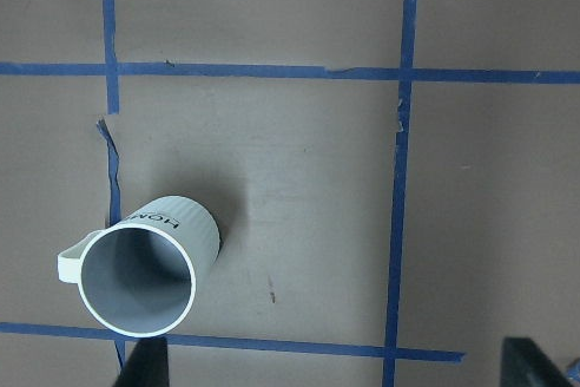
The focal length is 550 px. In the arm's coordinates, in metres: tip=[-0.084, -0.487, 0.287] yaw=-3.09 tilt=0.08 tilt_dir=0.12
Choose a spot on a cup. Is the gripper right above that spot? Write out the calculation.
Cup: pixel (139, 269)
Spot straight below the gripper: (334, 180)
Error right in the picture ≈ -0.164 m
Error up in the picture ≈ -0.072 m
Picture right, in the arm's axes = (cos(yaw), sin(yaw)) = (cos(-3.09), sin(-3.09)) = (-0.999, -0.052)
Picture up, in the arm's axes = (-sin(yaw), cos(yaw)) = (0.052, -0.999)
Move = error right * picture right + error up * picture up = -0.164 * (-0.999, -0.052) + (-0.072) * (0.052, -0.999) = (0.160, 0.080) m
New position = tip + move = (-0.084, -0.487) + (0.160, 0.080) = (0.076, -0.407) m
Distance to move = sqrt(0.160^2 + 0.080^2) = 0.179 m
Lined up (within 0.02 m)? 0.179 >= 0.02, so no
